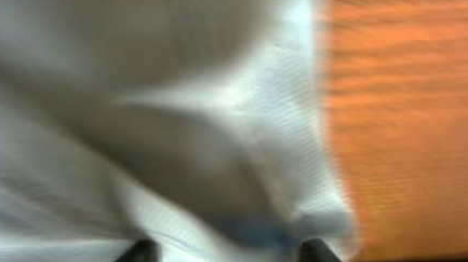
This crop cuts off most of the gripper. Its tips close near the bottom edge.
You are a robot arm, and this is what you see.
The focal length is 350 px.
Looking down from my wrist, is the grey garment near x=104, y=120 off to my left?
Yes.
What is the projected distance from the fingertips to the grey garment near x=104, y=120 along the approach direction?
I'd say 2.1 inches.
